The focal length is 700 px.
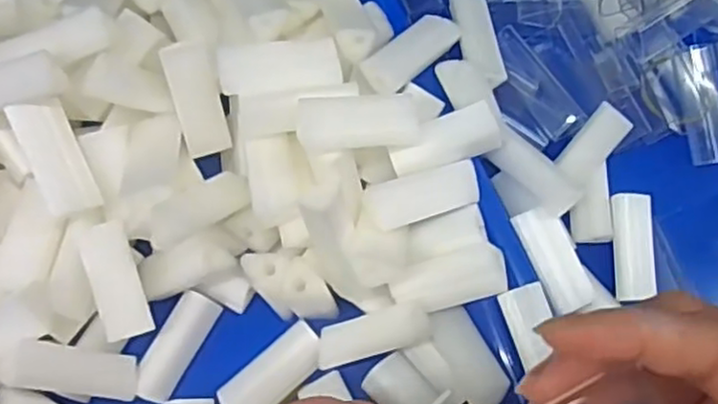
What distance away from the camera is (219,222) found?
293 millimetres

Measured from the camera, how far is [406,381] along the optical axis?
0.284 metres

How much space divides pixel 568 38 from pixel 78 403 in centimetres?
26.6

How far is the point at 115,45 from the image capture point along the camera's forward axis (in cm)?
29.1

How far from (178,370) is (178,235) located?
6.5cm

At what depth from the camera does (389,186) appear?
276 millimetres

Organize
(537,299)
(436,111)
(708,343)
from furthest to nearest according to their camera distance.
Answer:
1. (436,111)
2. (537,299)
3. (708,343)

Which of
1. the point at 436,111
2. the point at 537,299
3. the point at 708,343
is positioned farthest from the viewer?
the point at 436,111

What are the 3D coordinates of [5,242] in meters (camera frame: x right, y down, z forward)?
(-0.137, 0.016, 0.292)

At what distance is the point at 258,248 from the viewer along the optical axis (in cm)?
29.4

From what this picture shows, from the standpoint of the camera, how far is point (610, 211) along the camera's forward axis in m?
0.293

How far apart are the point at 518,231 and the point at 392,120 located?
69 mm

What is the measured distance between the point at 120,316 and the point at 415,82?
0.496 ft

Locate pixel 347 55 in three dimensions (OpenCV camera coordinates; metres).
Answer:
(-0.004, -0.060, 0.285)

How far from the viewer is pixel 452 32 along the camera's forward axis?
30.2 cm

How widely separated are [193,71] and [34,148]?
6.6cm

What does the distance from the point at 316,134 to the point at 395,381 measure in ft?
0.342

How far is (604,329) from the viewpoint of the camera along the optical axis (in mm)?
158

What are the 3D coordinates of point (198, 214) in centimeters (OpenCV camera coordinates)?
(-6.1, 0.5, 28.1)

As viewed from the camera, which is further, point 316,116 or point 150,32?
point 150,32

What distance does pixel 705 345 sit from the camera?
153mm

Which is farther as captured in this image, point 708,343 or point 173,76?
point 173,76
